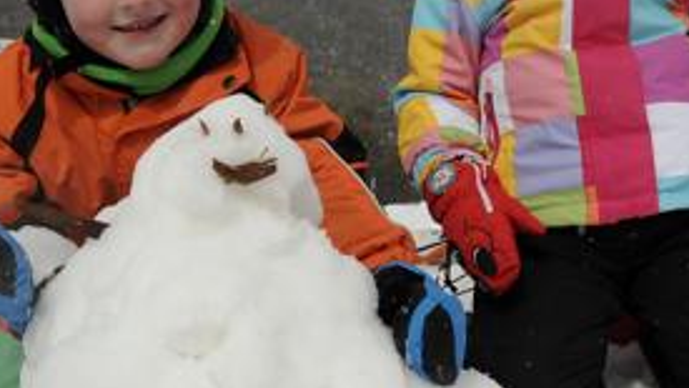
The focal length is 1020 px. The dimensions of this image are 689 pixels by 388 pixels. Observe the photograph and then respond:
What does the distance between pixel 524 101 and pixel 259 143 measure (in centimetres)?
103

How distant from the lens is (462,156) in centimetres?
244

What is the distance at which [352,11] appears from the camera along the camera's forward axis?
64249 mm

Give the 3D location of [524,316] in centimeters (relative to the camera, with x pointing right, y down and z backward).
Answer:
(41, 28, -240)

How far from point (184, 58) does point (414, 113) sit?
0.67 m

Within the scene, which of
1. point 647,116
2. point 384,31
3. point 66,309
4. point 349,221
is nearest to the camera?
point 66,309

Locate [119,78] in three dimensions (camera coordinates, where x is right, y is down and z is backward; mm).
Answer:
(-482, -246, -2147)

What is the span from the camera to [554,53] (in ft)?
8.37

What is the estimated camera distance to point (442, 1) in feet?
8.84

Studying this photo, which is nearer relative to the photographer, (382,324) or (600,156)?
(382,324)

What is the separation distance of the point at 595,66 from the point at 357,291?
1074mm

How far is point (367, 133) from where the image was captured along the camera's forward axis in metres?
18.6

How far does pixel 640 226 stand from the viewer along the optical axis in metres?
2.52

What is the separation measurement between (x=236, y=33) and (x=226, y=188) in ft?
2.34

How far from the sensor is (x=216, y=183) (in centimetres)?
168

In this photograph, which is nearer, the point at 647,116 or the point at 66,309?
the point at 66,309

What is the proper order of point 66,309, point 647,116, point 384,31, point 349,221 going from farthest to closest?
point 384,31, point 647,116, point 349,221, point 66,309

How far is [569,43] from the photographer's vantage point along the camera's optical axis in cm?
255

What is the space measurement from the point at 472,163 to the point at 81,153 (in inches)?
35.1

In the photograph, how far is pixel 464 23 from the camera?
269cm

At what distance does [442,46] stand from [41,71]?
3.40 ft

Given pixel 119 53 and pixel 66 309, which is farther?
pixel 119 53

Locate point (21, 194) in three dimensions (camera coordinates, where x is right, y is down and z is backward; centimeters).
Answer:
(-67, 0, -209)
